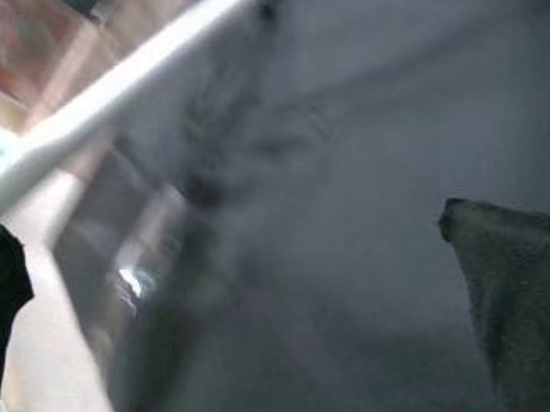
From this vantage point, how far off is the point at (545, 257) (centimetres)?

Approx. 8.3 cm

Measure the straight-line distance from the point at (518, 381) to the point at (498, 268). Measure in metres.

Approx. 0.014 m

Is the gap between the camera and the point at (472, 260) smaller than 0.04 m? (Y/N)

N

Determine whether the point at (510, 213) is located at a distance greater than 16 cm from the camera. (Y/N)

N

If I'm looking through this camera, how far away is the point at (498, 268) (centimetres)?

Approx. 9.4 cm

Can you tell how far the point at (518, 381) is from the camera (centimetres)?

Approx. 8.9 cm

